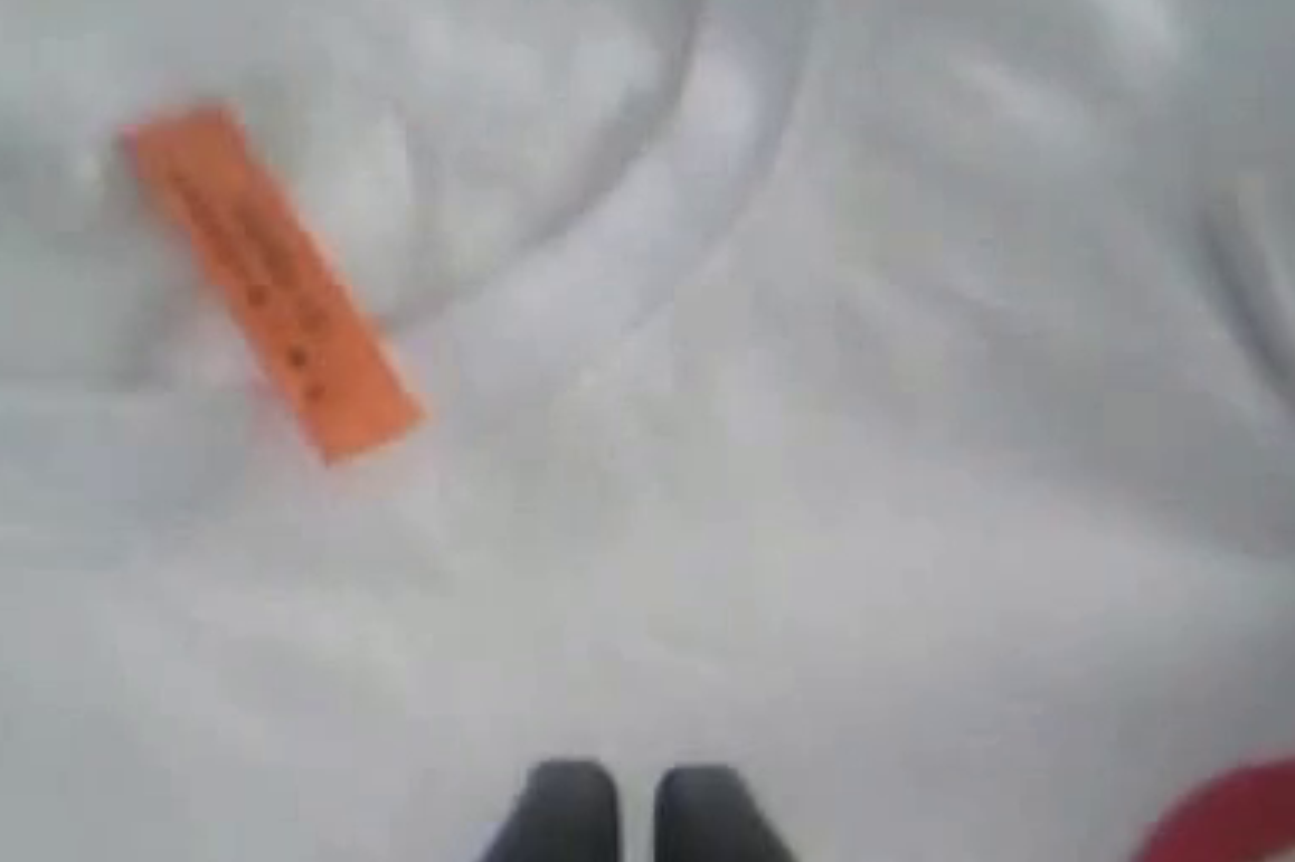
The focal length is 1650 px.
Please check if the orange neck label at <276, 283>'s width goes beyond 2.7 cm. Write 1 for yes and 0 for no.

0

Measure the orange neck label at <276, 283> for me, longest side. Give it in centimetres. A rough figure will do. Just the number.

5

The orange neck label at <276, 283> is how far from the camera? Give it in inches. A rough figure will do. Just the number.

8

